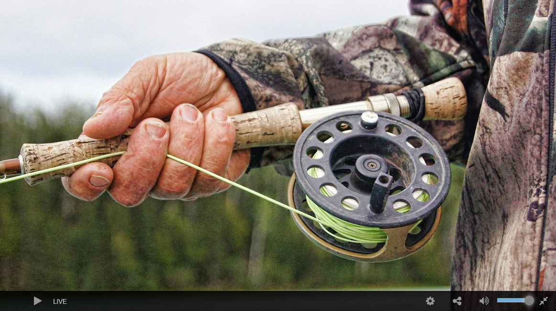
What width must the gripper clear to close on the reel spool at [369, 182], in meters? roughly 0.089m
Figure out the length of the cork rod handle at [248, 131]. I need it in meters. roughly 0.277m
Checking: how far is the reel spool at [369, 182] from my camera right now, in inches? roughly 16.9in
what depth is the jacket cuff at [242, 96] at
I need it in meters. roughly 0.516m
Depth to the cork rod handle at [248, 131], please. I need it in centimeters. roughly 47.7cm
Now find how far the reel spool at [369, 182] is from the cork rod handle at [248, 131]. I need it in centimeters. roughly 8.9cm
